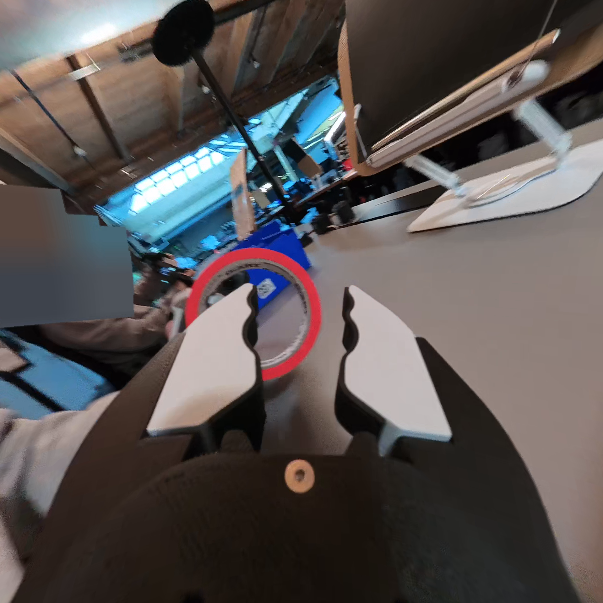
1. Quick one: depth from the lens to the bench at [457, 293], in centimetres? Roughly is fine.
The camera sees the bench at [457, 293] at a depth of 26 centimetres.
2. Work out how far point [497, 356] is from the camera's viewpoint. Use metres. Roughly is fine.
The camera is separated from point [497, 356] by 0.18 metres.
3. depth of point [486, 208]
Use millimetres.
The estimated depth of point [486, 208] from the camera is 362 millimetres.
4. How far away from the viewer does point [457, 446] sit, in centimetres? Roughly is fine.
From the viewpoint of this photo, point [457, 446] is 6 centimetres away.
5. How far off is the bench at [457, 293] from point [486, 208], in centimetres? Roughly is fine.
A string stretched from point [486, 208] to the bench at [457, 293] would measure 19 centimetres.
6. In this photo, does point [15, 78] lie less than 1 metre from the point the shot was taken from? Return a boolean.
false
